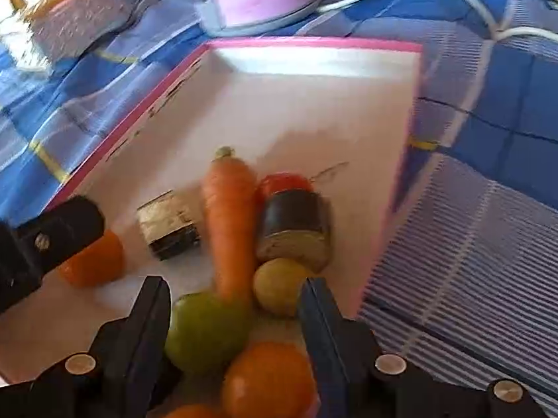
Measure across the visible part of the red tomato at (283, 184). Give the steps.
Actual span: about 2.6 cm
Edge pixels: (258, 191), (305, 178)
Span in pixels = sqrt((305 - 258)^2 + (191 - 178)^2) = 49 px
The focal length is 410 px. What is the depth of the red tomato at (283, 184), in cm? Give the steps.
Depth = focal length * actual span / span in pixels = 410 * 2.6 / 49 = 21.8 cm
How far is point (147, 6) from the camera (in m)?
0.584
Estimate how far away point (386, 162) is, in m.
0.228
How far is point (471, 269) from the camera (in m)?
0.170
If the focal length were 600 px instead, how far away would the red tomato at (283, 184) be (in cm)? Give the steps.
Depth = focal length * actual span / span in pixels = 600 * 2.6 / 49 = 31.8 cm
